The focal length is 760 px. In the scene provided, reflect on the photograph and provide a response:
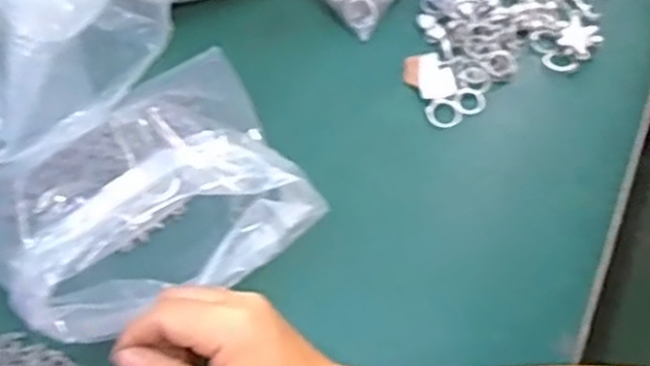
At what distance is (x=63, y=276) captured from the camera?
359 millimetres

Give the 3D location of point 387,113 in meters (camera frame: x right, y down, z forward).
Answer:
(0.044, -0.049, 0.535)

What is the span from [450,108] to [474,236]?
0.329 ft

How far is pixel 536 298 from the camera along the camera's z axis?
455 mm

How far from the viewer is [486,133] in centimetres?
52.2

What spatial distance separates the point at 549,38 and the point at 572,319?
220 mm

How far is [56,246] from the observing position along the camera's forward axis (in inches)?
14.57

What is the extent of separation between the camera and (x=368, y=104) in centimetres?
54.1

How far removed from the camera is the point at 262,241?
0.448 meters

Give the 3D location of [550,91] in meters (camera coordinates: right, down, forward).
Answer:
(0.158, -0.064, 0.539)

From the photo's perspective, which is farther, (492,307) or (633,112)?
(633,112)

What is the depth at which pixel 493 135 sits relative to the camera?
521mm

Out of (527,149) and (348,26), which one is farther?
(348,26)

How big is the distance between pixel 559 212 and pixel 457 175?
0.068m

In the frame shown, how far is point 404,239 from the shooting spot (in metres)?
0.485

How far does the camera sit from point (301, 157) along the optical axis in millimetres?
517

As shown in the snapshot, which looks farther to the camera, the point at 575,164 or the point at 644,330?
the point at 644,330

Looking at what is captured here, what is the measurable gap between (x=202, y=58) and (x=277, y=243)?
0.184 m

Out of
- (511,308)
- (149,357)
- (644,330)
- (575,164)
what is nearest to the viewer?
(149,357)

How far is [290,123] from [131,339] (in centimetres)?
21.0

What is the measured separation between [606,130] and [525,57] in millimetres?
79

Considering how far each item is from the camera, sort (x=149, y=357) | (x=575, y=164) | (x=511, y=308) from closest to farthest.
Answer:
(x=149, y=357) < (x=511, y=308) < (x=575, y=164)

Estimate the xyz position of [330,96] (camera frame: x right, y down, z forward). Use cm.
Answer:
(0.4, -6.2, 54.7)
